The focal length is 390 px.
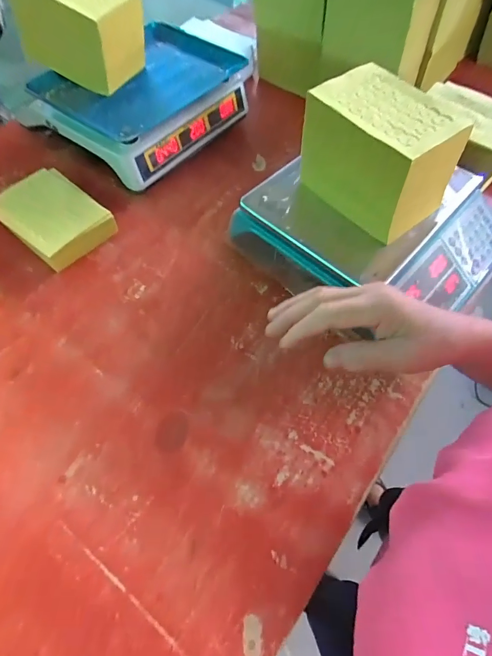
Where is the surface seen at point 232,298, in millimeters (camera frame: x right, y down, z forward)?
(-20, -45, 578)

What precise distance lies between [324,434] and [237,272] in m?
0.271

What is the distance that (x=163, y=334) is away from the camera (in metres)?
0.540

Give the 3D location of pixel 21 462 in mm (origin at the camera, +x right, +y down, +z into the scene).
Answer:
(-259, 156, 447)

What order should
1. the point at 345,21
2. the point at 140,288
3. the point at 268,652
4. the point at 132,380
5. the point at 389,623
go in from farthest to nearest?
the point at 345,21, the point at 140,288, the point at 132,380, the point at 268,652, the point at 389,623

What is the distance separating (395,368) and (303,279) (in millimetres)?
258

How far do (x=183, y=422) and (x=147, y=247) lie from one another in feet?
0.946

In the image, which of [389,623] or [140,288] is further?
[140,288]

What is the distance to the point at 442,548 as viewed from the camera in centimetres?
24.4

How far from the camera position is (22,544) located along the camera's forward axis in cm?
40.5

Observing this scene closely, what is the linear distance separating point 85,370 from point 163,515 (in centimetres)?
20.8

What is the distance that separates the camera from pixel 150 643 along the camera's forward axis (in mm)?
373

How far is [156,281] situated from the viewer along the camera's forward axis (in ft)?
1.903

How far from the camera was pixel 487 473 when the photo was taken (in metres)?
0.242

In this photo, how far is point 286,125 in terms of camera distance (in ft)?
2.485

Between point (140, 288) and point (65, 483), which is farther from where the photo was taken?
point (140, 288)

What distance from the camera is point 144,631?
377mm

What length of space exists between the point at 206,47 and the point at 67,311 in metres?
0.561

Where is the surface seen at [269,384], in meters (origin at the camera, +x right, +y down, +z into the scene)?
(0.031, 0.074, 0.510)

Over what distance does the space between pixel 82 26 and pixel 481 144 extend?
0.618 m

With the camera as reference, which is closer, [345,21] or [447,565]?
[447,565]

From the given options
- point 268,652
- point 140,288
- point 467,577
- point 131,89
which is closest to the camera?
point 467,577

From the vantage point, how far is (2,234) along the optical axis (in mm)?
607
